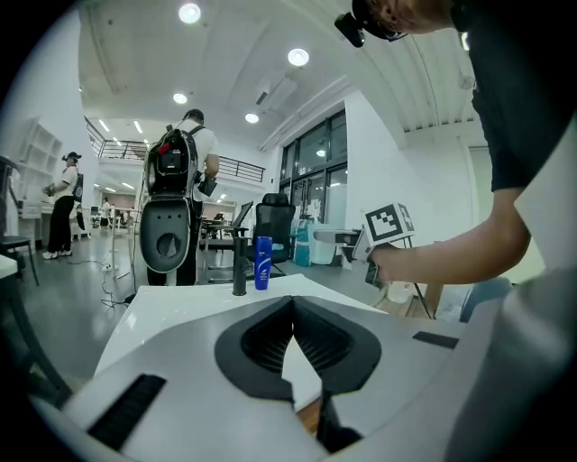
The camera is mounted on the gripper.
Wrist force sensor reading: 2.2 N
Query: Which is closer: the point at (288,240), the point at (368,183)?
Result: the point at (288,240)
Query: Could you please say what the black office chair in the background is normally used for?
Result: Sitting on
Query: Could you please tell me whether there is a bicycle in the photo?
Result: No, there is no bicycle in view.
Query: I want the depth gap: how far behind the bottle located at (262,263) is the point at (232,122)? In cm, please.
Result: approx. 422 centimetres
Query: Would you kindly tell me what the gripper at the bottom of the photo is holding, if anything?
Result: It doesn't appear to hold anything
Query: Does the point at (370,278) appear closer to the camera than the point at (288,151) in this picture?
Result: yes
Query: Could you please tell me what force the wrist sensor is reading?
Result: 2.2 N
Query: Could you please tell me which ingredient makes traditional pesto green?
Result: Basil
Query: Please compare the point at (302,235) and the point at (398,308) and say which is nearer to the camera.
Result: the point at (398,308)
